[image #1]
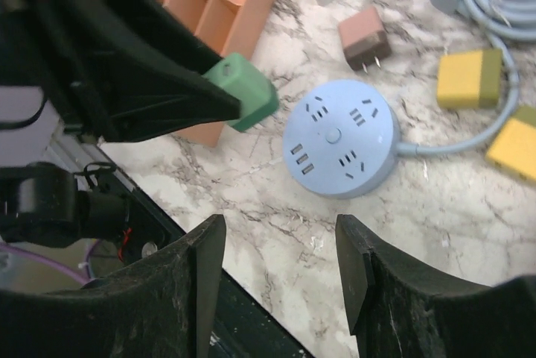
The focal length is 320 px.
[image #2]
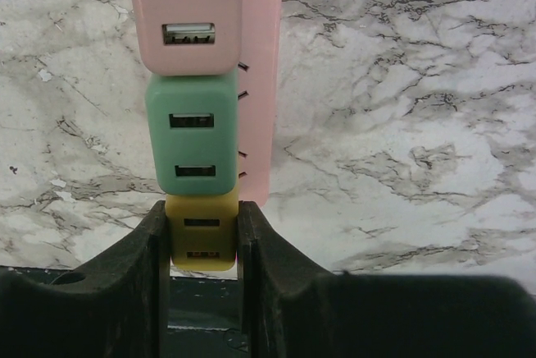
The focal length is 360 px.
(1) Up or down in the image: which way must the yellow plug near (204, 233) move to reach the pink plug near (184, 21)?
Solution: up
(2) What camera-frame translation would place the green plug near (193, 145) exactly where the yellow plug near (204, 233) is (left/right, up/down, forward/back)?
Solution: right by 0.2 centimetres, down by 3.0 centimetres and forward by 2.4 centimetres
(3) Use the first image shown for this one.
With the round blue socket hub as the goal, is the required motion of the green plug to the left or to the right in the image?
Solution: right
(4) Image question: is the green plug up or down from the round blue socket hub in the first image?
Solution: up
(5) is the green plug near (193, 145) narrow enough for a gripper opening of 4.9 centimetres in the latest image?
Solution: yes
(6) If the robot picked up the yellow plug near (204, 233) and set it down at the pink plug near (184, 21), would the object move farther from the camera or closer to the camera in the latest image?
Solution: closer
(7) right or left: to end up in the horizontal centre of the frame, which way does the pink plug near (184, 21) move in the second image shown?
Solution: right
